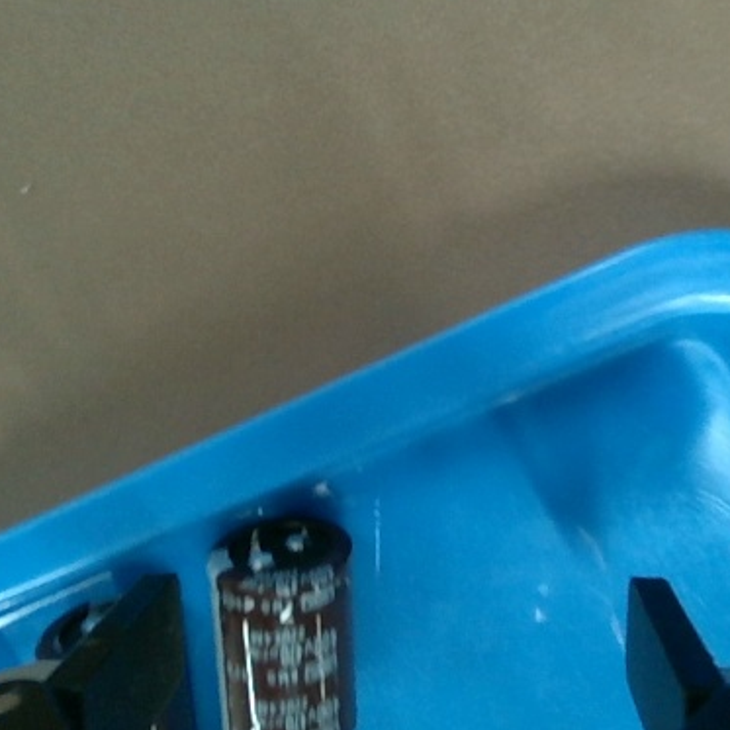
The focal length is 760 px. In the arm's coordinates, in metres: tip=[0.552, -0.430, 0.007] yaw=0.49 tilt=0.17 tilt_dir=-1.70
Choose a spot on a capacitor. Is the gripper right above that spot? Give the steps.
Capacitor: pixel (286, 668)
Where the gripper would land: (412, 590)
Gap right in the image ≈ -0.022 m
Gap up in the image ≈ -0.002 m
Image right, in the arm's axes = (cos(yaw), sin(yaw)) = (cos(0.49), sin(0.49)) = (0.882, 0.471)
Image up, in the arm's axes = (-sin(yaw), cos(yaw)) = (-0.471, 0.882)
Move = gap right × image right + gap up × image up = -0.022 × (0.882, 0.471) + (-0.002) × (-0.471, 0.882) = (-0.018, -0.012) m
Goal = tip + move = (0.552, -0.430) + (-0.018, -0.012) = (0.534, -0.442) m
Distance to move = √((-0.018)² + (-0.012)²) = 0.022 m
Lined up (within 0.02 m)? 0.022 ≥ 0.02, so no
